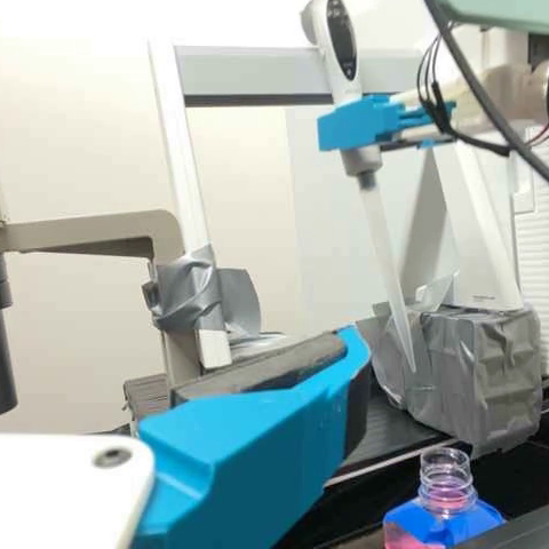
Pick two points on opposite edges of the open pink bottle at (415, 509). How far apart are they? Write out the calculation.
Real size ≈ 7.4 cm
Edges: (383, 524), (472, 484)
Size in the image = √((472 − 383)² + (524 − 484)²) = 98 px
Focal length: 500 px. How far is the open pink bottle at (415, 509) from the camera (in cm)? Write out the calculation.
Depth = focal length × real size / size in the image = 500 × 7.4 / 98 = 37.8 cm
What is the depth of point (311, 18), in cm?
45.3
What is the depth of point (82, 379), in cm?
110.9
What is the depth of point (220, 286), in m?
0.38
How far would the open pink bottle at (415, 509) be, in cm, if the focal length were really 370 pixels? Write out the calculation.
Depth = focal length × real size / size in the image = 370 × 7.4 / 98 = 27.9 cm
